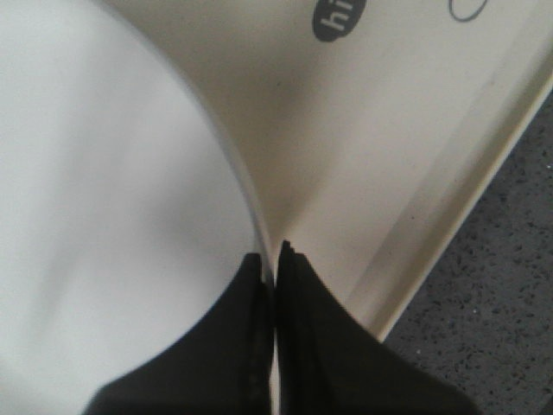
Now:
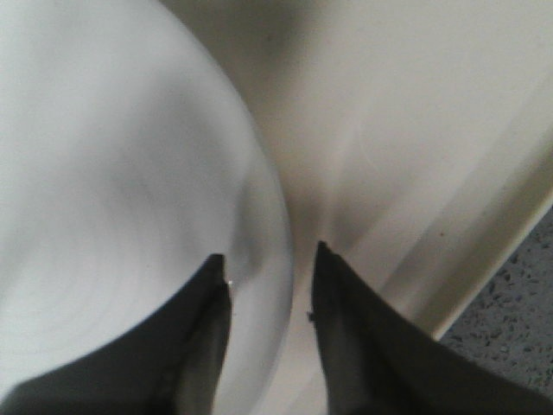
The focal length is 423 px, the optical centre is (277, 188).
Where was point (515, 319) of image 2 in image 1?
[481, 286]
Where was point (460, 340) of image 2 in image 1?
[439, 304]
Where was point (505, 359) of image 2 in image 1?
[477, 320]
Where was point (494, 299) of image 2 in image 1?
[462, 269]
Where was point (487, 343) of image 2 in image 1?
[462, 306]
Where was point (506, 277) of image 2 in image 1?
[470, 251]
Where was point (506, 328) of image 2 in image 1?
[475, 294]
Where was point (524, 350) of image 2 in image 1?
[493, 312]
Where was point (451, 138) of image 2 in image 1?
[415, 147]
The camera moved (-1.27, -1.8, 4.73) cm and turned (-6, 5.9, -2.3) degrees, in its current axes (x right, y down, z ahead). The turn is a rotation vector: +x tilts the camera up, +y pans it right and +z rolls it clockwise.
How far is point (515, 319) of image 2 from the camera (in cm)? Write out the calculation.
In image 1: (481, 286)
Lens distortion: small
With the camera's turn undone = (481, 286) rotated by (6, -5.9, 2.3) degrees = (424, 244)
Parallax in x = 424 - 515 = -91 px
Pixels from centre = 424 - 277 = 147 px
Depth = (focal length × move right - pixels from centre × move ahead) / parallax = (423 × (-1.27) - 147 × 4.73) / (-91) = (-537.21 - 695.31) / (-91) = -1232.52 / (-91) = 13.5 cm
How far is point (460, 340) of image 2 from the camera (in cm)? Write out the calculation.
In image 1: (439, 304)
Lens distortion: small
With the camera's turn undone = (439, 304) rotated by (6, -5.9, 2.3) degrees = (384, 260)
Parallax in y = 260 - 340 = -80 px
Pixels from centre = 260 - 188 = 72 px
Depth = (focal length × move down - pixels from centre × move ahead) / parallax = (423 × (-1.8) - 72 × 4.73) / (-80) = (-761.4 - 340.56) / (-80) = -1101.96 / (-80) = 13.8 cm
